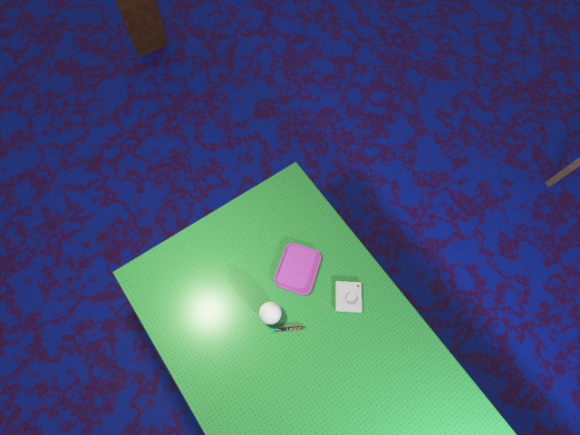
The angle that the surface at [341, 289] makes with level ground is 1°.
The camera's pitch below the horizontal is 67°.
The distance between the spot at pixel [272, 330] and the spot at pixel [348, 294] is 23.6cm.
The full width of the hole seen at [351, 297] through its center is 3.7cm.
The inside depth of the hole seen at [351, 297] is 0.5cm.
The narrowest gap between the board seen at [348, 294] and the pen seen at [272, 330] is 9.4cm.
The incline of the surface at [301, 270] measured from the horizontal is 0°.
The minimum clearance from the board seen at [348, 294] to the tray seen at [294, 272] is 5.8cm.
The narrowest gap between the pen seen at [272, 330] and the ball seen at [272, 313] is 1.5cm.
